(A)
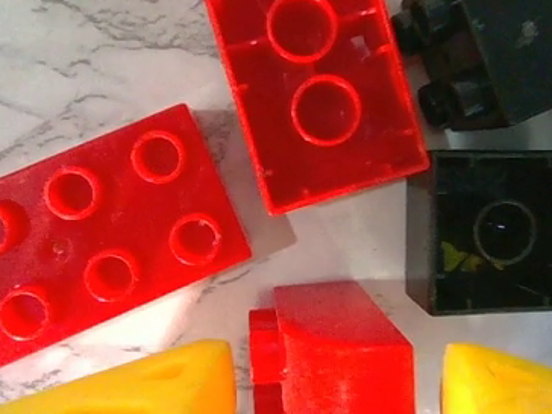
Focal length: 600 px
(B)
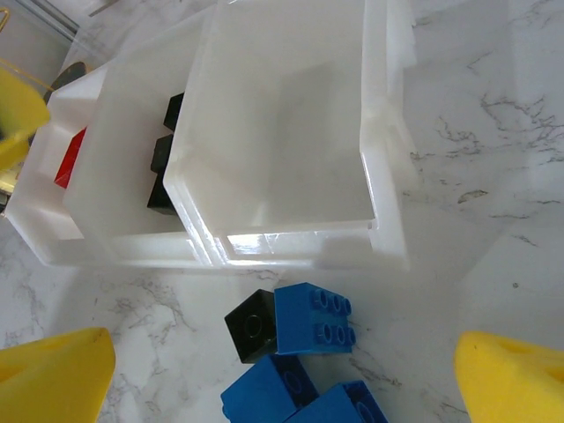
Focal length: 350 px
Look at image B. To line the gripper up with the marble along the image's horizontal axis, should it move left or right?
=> right
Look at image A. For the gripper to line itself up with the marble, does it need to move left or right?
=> left
